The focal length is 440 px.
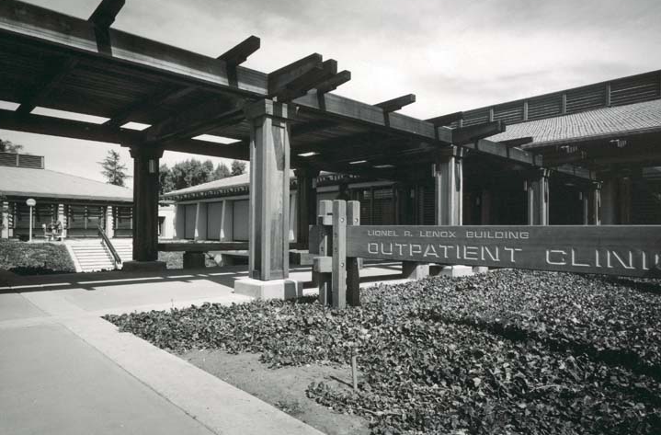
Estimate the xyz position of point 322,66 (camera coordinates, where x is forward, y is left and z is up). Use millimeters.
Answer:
(6242, 120, 2148)

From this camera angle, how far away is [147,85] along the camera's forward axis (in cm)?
700

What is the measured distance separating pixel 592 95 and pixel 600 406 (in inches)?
861

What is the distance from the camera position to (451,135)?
10.3 metres

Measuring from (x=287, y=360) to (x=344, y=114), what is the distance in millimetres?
5245

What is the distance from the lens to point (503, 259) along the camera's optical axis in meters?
4.28

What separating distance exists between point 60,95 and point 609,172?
1599 cm

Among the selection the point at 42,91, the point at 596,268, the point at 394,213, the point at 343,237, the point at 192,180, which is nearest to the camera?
the point at 596,268

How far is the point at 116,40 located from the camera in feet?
17.9

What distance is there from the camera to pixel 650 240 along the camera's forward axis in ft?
11.0

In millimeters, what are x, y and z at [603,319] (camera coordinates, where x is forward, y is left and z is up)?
(5393, -3305, -1234)

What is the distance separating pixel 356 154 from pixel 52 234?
18303 millimetres

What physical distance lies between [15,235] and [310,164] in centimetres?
1984

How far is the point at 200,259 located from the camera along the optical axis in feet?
39.1

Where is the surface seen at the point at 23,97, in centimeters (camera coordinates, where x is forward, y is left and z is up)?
(753, 533, 208)

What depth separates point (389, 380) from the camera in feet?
10.7

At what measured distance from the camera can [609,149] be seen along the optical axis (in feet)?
43.1

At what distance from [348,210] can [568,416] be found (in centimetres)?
356

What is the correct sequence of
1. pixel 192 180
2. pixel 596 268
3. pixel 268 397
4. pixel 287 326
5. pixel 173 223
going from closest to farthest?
pixel 268 397 → pixel 596 268 → pixel 287 326 → pixel 173 223 → pixel 192 180

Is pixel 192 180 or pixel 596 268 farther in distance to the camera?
pixel 192 180

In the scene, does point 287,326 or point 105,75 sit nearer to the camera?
point 287,326

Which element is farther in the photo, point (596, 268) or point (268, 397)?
point (596, 268)

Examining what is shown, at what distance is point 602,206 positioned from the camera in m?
15.6
